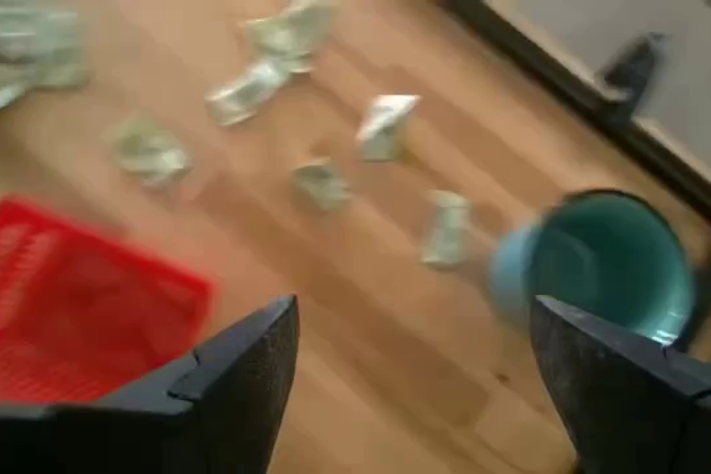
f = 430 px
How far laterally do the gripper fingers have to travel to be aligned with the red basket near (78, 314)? 24 centimeters left, approximately.
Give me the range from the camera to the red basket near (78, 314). It's 32 centimeters away.
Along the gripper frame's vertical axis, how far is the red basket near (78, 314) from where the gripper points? Jog 11 centimeters down.
